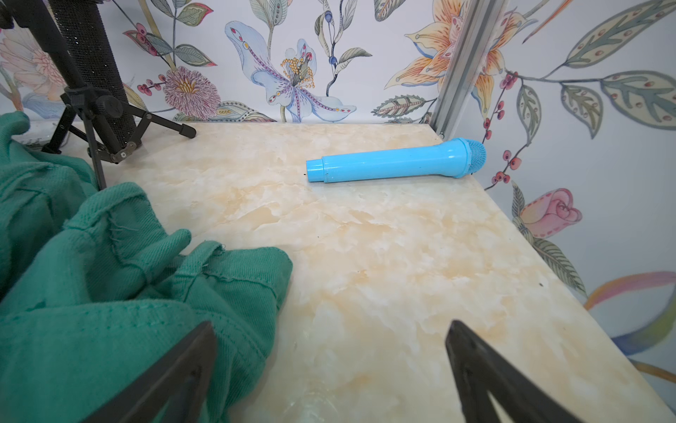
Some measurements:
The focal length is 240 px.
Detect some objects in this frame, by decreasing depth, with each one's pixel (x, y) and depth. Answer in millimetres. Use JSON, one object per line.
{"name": "blue microphone", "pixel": [456, 157], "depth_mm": 297}
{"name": "black tripod stand", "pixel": [88, 107], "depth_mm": 240}
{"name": "green cloth", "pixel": [68, 309], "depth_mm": 88}

